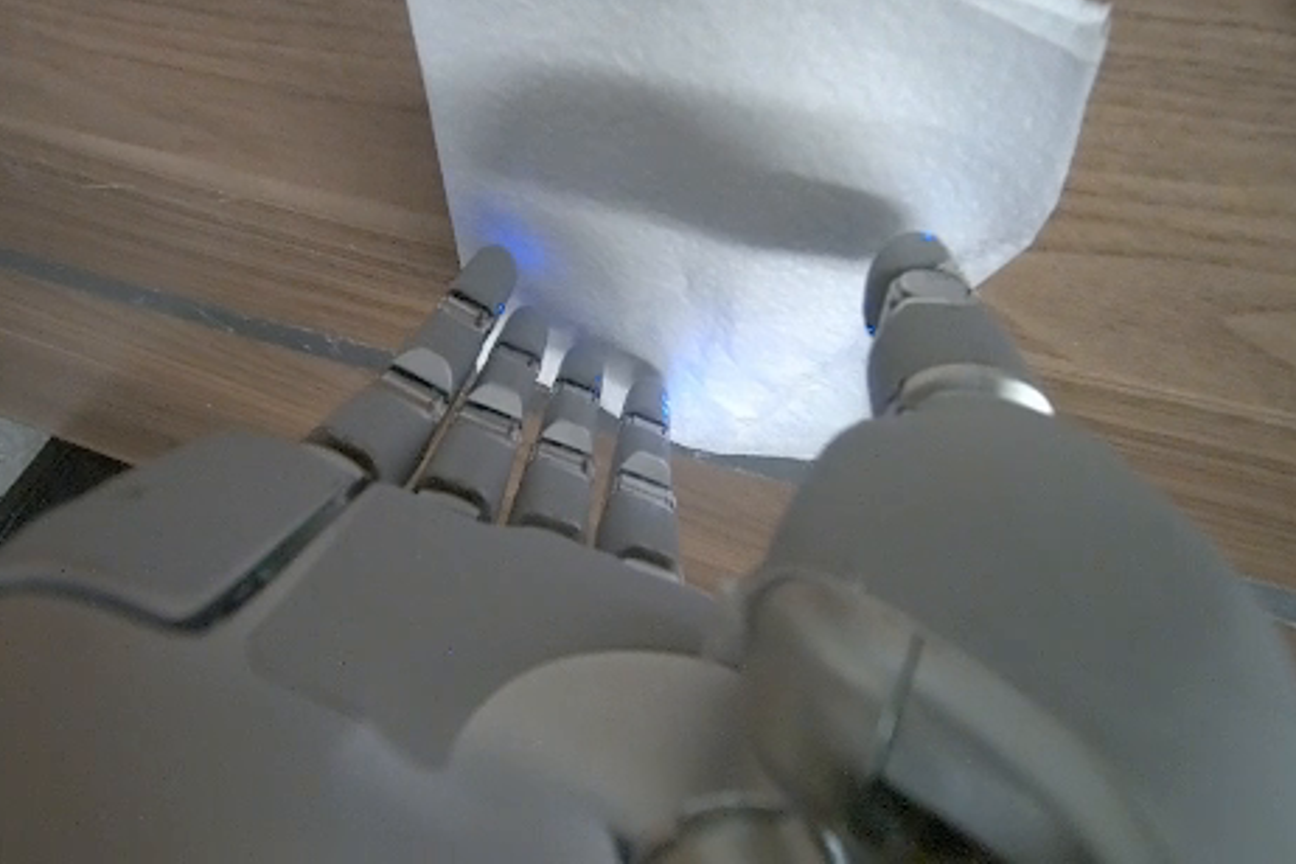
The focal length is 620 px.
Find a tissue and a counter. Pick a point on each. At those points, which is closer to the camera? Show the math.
Tissue: pixel (744, 166), depth ≈ 14.7 cm
Counter: pixel (32, 79), depth ≈ 21.2 cm
Compare the depths: 14.7 < 21.2
Answer: tissue
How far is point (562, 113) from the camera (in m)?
0.15
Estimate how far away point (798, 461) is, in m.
0.23
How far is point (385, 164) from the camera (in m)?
0.19
